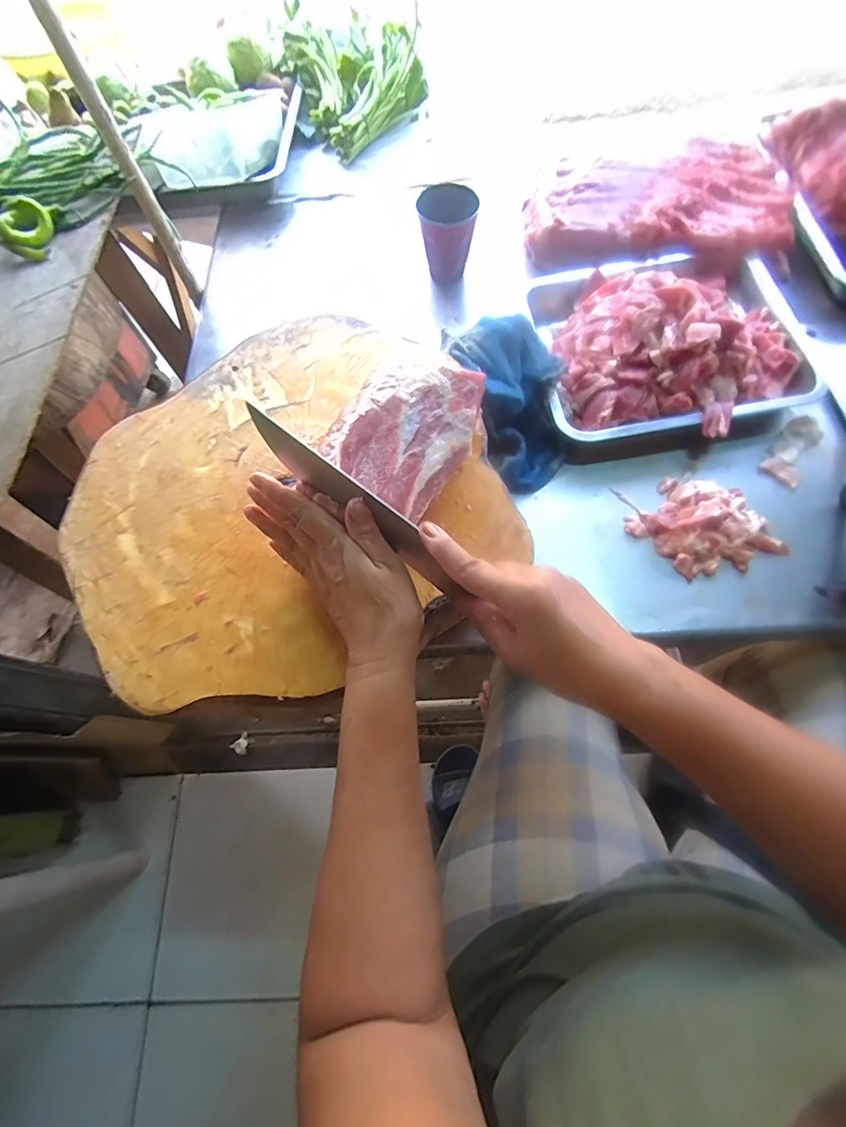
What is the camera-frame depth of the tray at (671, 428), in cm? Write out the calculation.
Edge pixels: (550, 405), (810, 354)
Actual size across the line of sight ≈ 31.2 cm
Apparent size = √((810 − 550)² + (405 − 354)²) = 265 px
Focal length ≈ 490 px
Distance = focal length × actual size ÷ apparent size = 490 × 31.2 ÷ 265 = 57.7 cm
